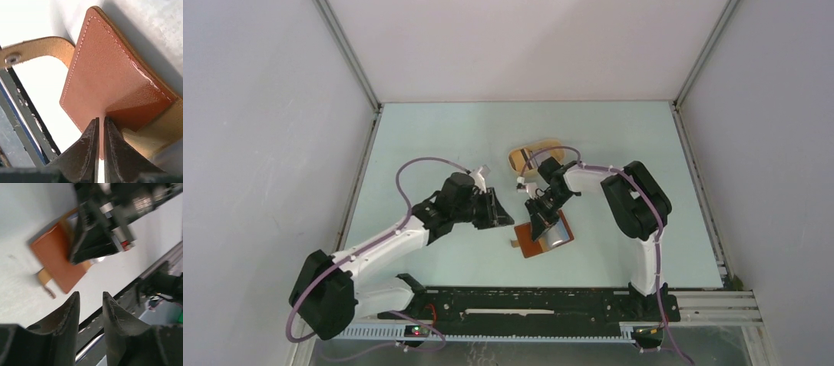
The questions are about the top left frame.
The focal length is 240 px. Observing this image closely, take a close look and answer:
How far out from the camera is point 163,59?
0.098 m

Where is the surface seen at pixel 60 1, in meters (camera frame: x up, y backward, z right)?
(0.052, -0.138, -0.018)

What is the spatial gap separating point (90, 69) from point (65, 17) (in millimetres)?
36

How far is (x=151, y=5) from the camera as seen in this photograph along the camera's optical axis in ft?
0.301

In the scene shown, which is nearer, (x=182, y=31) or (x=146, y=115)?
(x=182, y=31)

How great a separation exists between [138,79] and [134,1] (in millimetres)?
33

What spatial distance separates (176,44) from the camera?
3.57 inches

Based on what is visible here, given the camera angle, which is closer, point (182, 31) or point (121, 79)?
point (182, 31)

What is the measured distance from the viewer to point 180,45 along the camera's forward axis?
0.293 feet

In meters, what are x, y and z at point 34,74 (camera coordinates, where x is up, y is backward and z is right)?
(0.016, -0.221, -0.052)

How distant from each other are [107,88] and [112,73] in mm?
12

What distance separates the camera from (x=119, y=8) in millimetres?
105

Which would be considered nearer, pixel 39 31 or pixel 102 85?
pixel 102 85

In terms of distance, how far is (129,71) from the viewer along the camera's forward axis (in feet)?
0.359

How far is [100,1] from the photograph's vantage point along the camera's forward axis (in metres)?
0.113

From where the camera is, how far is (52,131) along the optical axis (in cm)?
25.7

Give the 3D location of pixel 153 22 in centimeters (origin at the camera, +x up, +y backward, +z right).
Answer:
(2.8, -9.4, 2.5)

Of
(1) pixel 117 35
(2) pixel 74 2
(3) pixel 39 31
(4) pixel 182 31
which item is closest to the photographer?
(4) pixel 182 31

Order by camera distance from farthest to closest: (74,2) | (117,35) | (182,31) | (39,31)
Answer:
(39,31), (74,2), (117,35), (182,31)

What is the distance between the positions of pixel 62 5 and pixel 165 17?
7.0 centimetres

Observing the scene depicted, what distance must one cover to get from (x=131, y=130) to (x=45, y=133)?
0.167 meters

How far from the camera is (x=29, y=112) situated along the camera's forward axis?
28.6 centimetres

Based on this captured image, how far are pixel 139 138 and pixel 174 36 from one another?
0.196 feet
